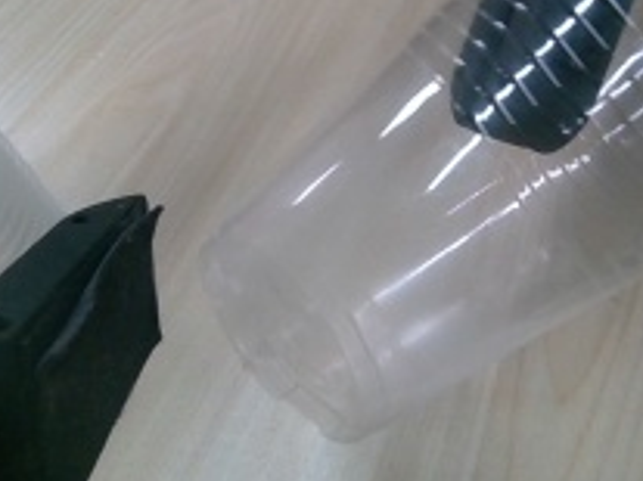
Looking at this photo, what's the depth of the point at 542,380? No need to be exact.
177 millimetres
From the viewpoint of this shot, is the point at 76,318 under 43 millimetres away? Yes or no?
no
How far back from the lens is the point at 206,134? No need to be exact.
247 millimetres
Say the depth of the point at 163,119. No need to be exact.
255 millimetres
Depth to the point at 122,296, please. No need to be exact.
88 millimetres
